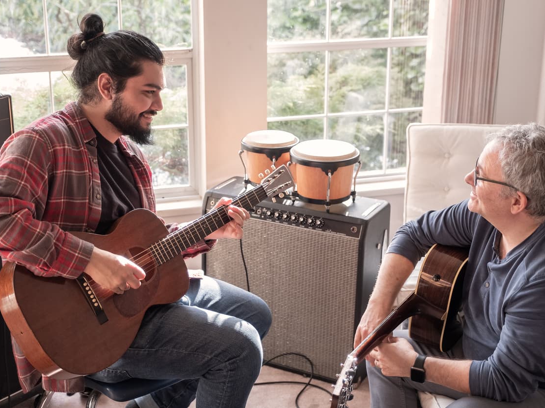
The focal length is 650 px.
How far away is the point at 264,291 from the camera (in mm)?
2775

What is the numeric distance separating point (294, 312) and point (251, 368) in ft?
2.78

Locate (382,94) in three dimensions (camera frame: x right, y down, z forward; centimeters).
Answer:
(60, -59, 353)

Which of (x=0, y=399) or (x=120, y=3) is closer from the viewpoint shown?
(x=0, y=399)

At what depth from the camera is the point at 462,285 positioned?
2.02m

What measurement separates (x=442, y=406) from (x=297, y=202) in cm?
106

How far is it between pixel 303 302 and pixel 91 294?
3.71 feet

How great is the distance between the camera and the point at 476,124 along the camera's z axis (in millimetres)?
2912

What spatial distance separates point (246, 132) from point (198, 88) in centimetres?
31

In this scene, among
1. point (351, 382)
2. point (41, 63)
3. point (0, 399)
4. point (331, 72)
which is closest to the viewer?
point (351, 382)

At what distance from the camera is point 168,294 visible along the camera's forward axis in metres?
1.93

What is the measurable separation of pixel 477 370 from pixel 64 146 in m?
1.28

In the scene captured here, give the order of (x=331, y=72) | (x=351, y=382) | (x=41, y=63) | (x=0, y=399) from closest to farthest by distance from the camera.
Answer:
(x=351, y=382)
(x=0, y=399)
(x=41, y=63)
(x=331, y=72)

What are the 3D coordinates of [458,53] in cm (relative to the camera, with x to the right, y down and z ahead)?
(90, -73, 316)

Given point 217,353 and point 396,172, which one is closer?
point 217,353

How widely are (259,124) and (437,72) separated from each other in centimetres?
93

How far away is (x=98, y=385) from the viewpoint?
1.81 meters

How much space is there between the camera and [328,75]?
3.37 m

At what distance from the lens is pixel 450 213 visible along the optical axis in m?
2.07

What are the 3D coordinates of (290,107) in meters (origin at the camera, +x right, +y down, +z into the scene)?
(0.09, -0.50, 3.36)

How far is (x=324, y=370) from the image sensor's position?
2731 millimetres

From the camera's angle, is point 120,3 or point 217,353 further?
point 120,3

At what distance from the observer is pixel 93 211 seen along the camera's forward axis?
186cm
